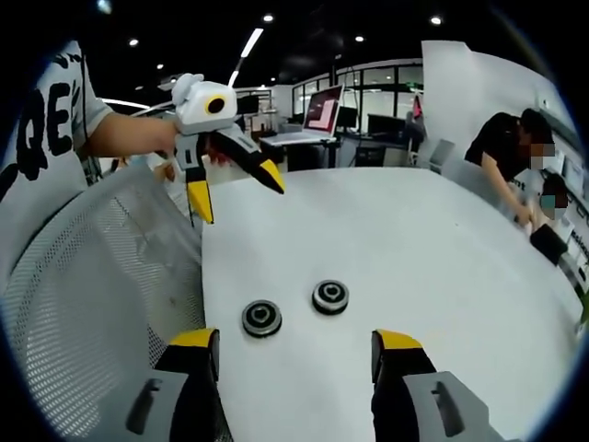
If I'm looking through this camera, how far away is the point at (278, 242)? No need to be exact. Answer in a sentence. From where the picture was taken, the point at (278, 242) is about 13 inches away.
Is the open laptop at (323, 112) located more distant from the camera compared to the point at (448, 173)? No
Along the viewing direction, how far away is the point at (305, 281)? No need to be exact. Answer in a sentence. The distance between the lens and the point at (305, 281) is 10 inches.
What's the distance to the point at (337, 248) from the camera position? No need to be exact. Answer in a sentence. The point at (337, 248) has a depth from the camera of 12 inches.
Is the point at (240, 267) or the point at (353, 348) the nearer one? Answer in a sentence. Of the point at (240, 267) and the point at (353, 348), the lower depth value goes to the point at (353, 348).
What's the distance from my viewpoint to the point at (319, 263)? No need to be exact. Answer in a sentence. From the lens, the point at (319, 263) is about 11 inches away.
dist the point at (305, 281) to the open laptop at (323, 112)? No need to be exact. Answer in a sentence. Taking depth into account, the point at (305, 281) and the open laptop at (323, 112) are 29 inches apart.
